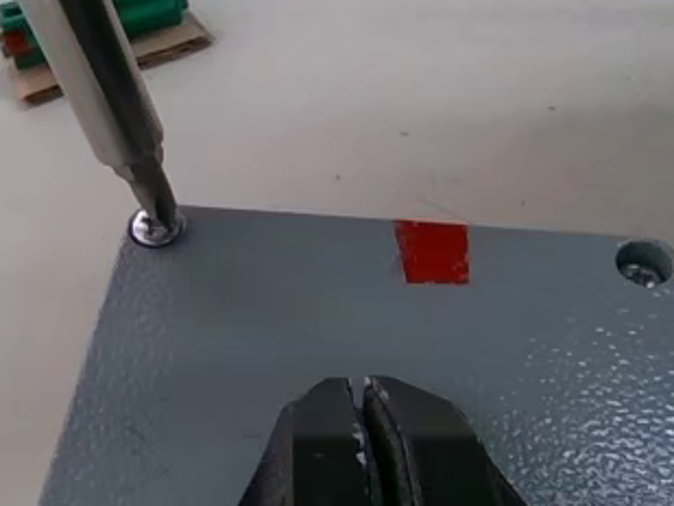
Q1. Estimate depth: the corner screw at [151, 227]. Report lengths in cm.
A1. Looks like 11.7 centimetres.

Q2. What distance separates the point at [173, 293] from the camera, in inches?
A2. About 4.4 inches.

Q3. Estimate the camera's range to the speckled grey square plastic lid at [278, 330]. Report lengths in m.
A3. The camera is 0.108 metres from the speckled grey square plastic lid at [278, 330].

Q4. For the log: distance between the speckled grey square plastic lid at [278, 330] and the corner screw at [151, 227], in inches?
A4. They're about 0.9 inches apart.

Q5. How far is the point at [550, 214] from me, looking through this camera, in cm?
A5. It's about 19.1 centimetres away.

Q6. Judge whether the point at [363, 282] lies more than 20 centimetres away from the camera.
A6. no

